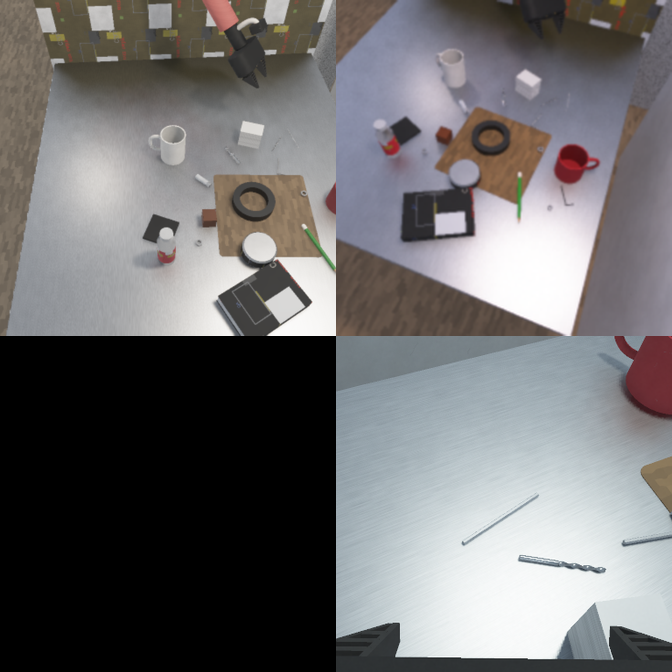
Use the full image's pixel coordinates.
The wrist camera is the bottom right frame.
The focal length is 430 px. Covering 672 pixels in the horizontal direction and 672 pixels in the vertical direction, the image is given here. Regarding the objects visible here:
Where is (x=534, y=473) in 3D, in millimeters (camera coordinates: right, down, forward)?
(27, -27, 379)

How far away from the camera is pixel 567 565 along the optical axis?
332 mm

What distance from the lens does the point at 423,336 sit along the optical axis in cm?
59.1

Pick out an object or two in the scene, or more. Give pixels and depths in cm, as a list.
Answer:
- hex key (660,535): 35.9 cm
- mug (670,362): 40.5 cm

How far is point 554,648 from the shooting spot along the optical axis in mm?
299

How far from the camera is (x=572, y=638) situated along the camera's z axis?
296 millimetres

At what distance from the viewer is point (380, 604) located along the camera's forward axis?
0.972 feet

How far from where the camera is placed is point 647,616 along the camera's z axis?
257 mm

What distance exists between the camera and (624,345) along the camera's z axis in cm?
46.4

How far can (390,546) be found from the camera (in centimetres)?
32.0
